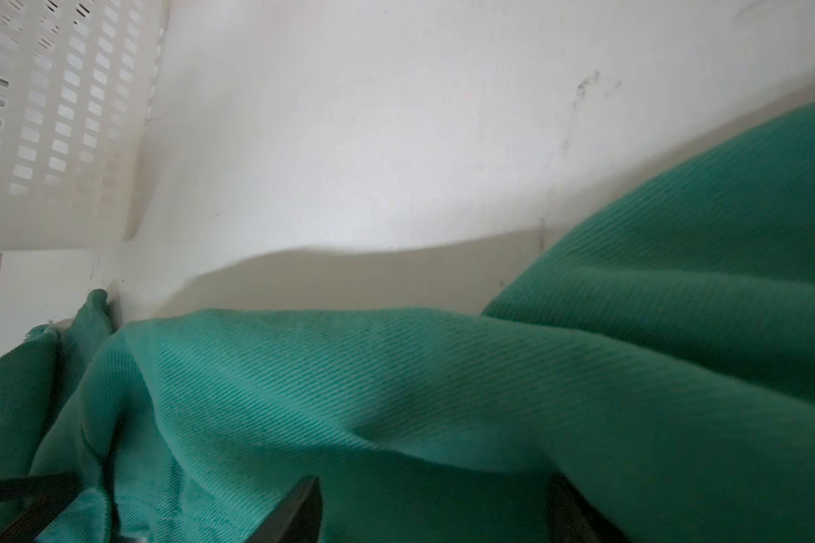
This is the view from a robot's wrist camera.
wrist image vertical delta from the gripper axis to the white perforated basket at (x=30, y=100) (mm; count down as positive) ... -91
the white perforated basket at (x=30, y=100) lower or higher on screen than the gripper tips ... higher
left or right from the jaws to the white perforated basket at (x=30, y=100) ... left
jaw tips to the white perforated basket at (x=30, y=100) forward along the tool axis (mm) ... 168
